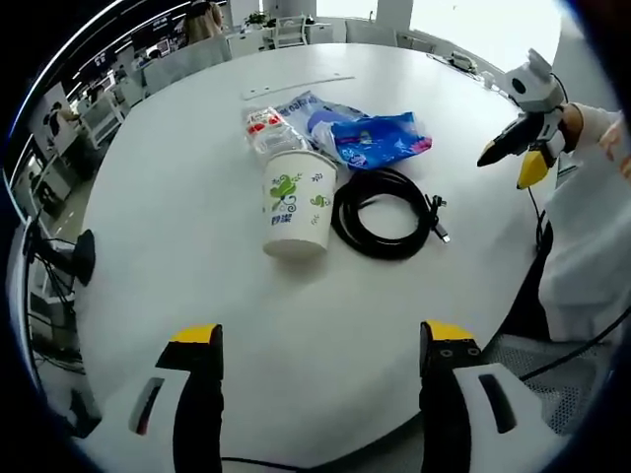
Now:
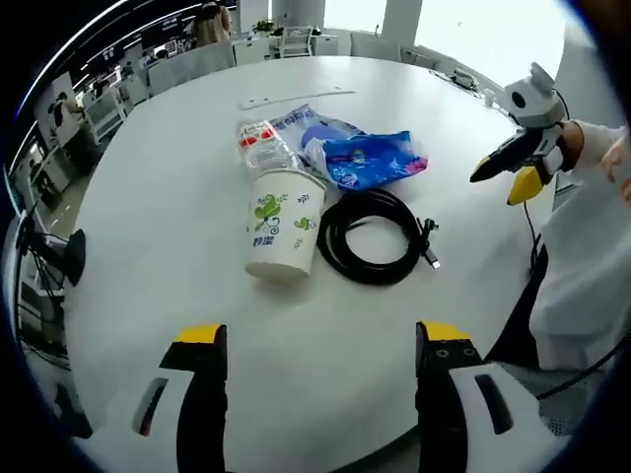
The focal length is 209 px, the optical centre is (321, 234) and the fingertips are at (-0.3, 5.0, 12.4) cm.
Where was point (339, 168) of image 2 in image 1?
[348, 148]
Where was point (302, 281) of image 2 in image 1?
[319, 257]
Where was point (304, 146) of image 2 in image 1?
[310, 131]
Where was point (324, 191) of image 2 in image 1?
[336, 171]
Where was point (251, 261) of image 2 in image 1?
[269, 240]
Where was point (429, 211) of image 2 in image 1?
[435, 188]
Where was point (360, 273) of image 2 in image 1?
[374, 249]
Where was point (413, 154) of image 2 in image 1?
[417, 134]
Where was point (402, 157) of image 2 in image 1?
[407, 137]
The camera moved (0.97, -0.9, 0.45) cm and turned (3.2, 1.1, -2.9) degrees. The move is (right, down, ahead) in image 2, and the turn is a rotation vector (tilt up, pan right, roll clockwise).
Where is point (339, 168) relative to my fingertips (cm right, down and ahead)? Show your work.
Same point in image 1: (348, 148)
Lens distortion: small
Without the rotation = (348, 148) rotated by (-3.2, -1.1, 2.9) degrees = (347, 163)
Parallax in x = 347 − 339 = 8 px, too small to triangulate
Estimated depth ≈ 22.1 cm
Right of the camera ≈ 1.9 cm
Down from the camera ≈ -7.3 cm
From the fingertips = (right, down, depth) − fingertips = (1.9, -7.3, 22.1) − (-0.3, 5.0, 12.4) = (2.2, -12.3, 9.7) cm
Between the fingers? no
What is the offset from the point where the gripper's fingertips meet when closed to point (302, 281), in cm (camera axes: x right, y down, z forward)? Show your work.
Same point in image 1: (319, 257)
Lens distortion: too large to triangulate
Estimated depth ≈ 18.8 cm
Right of the camera = (x − centre x) × depth ÷ focal length = (302 − 321) × 18.8 ÷ 209 = -1.7 cm
Down from the camera = (y − centre y) × depth ÷ focal length = (281 − 234) × 18.8 ÷ 209 = 4.2 cm
From the fingertips = (right, down, depth) − fingertips = (-1.7, 4.2, 18.8) − (-0.3, 5.0, 12.4) = (-1.4, -0.8, 6.4) cm
Between the fingers? no
